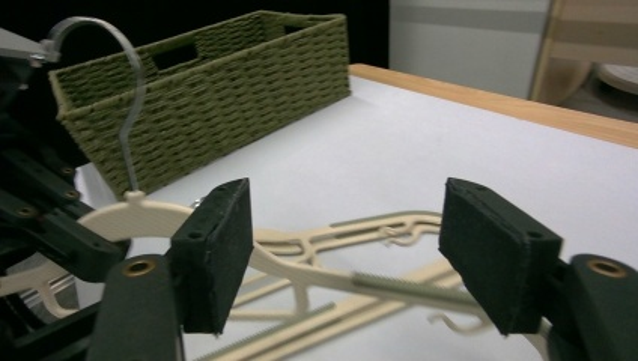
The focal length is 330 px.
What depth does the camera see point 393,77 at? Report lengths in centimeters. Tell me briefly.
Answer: Point 393,77 appears at a camera distance of 60.4cm.
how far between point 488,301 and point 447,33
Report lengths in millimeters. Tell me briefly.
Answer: Taking depth into account, point 488,301 and point 447,33 are 1639mm apart.
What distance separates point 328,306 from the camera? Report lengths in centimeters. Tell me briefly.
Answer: From the lens, point 328,306 is about 23.6cm away.
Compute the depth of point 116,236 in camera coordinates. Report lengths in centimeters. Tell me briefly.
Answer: Seen from the camera, point 116,236 lies at a depth of 16.4cm.
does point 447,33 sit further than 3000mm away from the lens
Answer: No
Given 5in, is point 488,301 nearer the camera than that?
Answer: Yes
